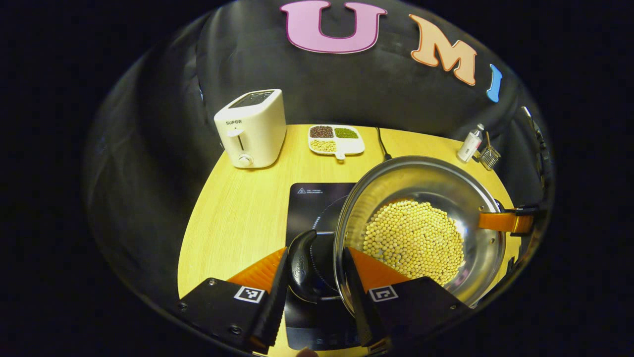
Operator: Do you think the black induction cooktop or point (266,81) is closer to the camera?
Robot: the black induction cooktop
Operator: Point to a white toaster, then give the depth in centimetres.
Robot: (251,127), 26.7 centimeters
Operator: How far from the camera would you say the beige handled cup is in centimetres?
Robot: not in the image
